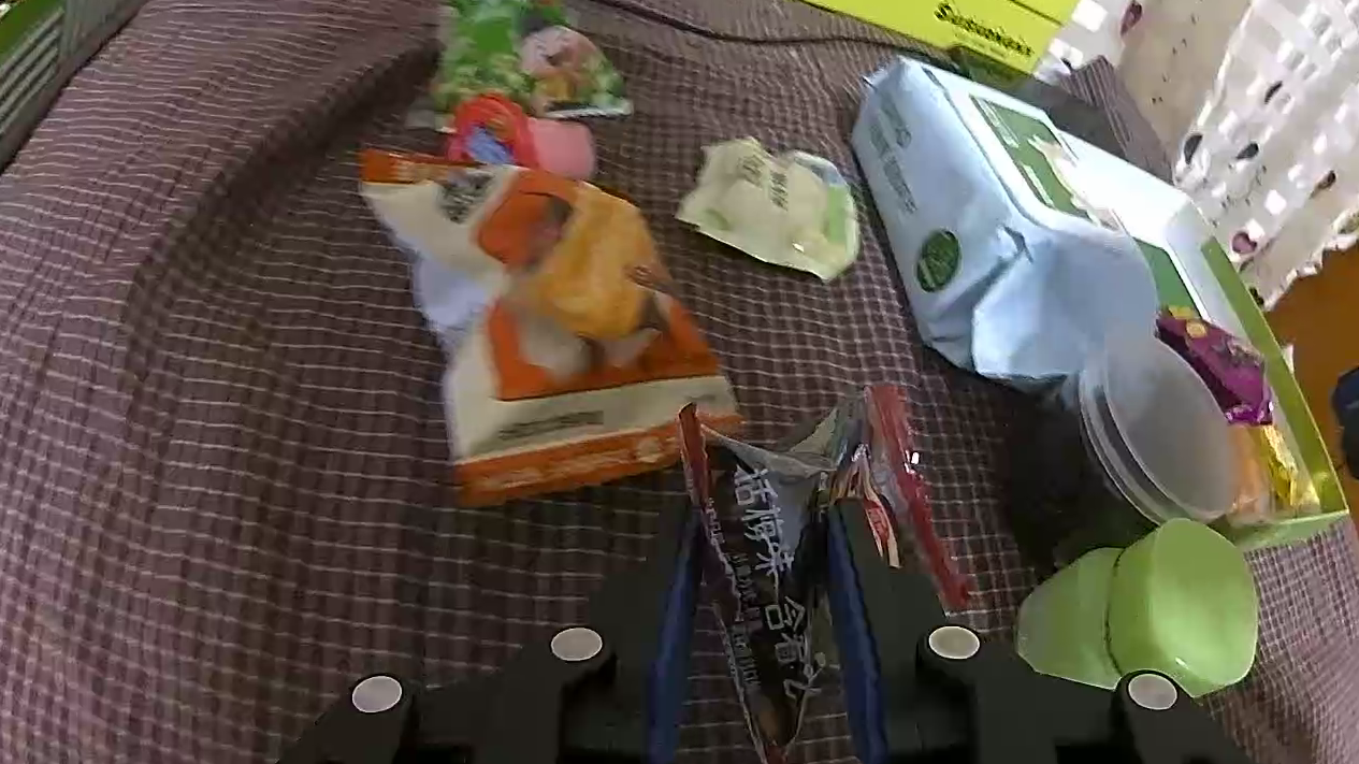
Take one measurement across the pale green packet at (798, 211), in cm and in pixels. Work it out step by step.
Real size ≈ 6.6 cm
Edges: (696, 178), (860, 232)
Size in the image = sqrt((860 - 696)^2 + (232 - 178)^2) = 173 px
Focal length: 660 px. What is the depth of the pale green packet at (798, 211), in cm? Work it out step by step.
Distance from the camera = focal length * real size / size in the image = 660 * 6.6 / 173 = 25.2 cm
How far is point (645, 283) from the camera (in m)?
0.168
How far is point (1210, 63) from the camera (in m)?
0.518
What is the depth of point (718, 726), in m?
0.140
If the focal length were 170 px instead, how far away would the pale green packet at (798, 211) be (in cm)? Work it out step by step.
Distance from the camera = focal length * real size / size in the image = 170 * 6.6 / 173 = 6.5 cm
